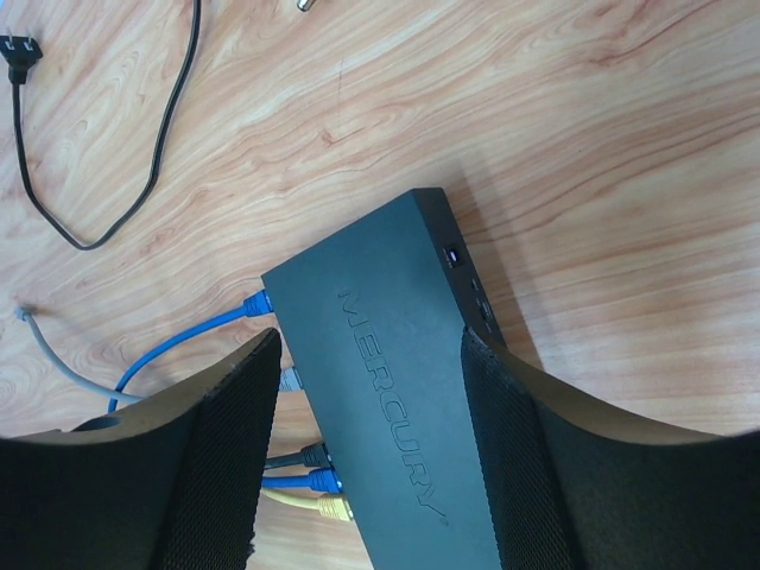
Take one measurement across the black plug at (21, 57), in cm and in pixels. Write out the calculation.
Physical size ≈ 3.7 cm
Endpoints: (21, 37), (21, 83)
Size in the image = 83 - 37 = 46 px
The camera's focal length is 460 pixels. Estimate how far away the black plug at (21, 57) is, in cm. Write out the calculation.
Distance = focal length · physical size / size in the image = 460 · 3.7 / 46 = 37.0 cm
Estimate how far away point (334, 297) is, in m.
0.206
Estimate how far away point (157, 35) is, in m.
0.288
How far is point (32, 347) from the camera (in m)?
0.539
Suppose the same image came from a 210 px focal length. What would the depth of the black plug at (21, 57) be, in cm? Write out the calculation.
Distance = focal length · physical size / size in the image = 210 · 3.7 / 46 = 16.9 cm
